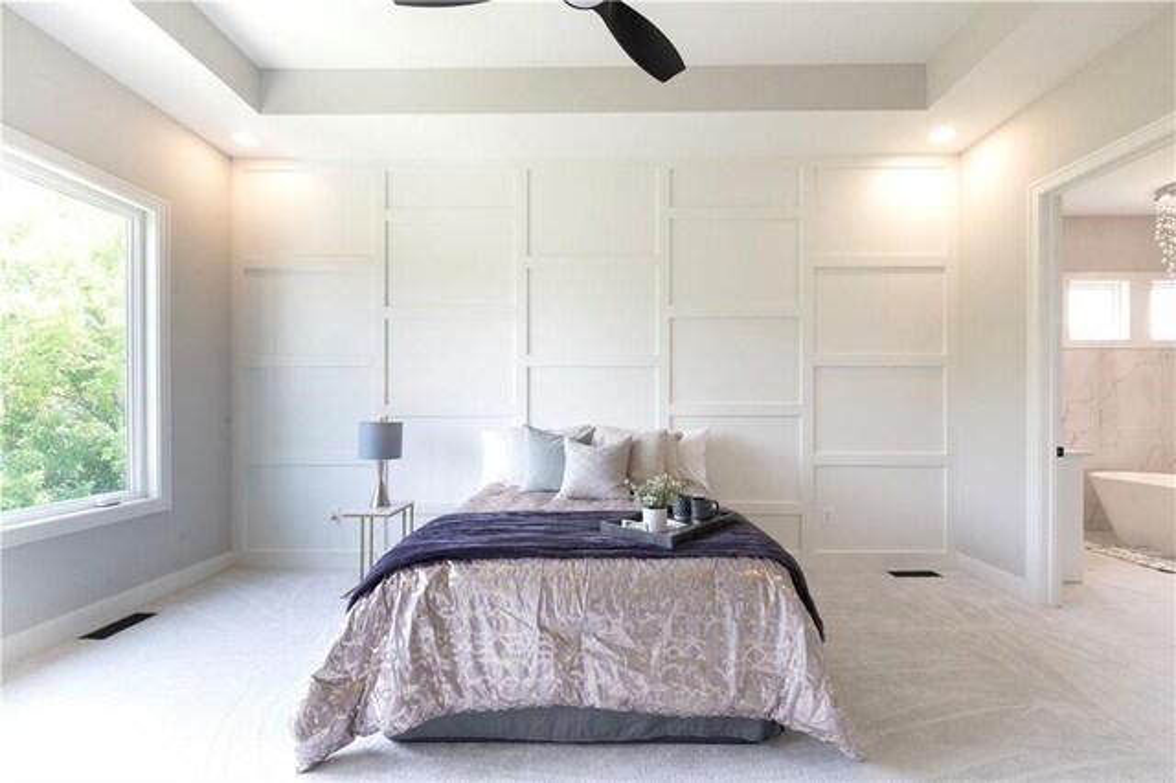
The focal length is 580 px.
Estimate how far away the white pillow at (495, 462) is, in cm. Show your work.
Edges: (495, 429), (495, 484)
Physical size ≈ 37.4 cm
Apparent size = 484 - 429 = 55 px
Distance from the camera = focal length * physical size / apparent size = 580 * 37.4 / 55 = 394.4 cm
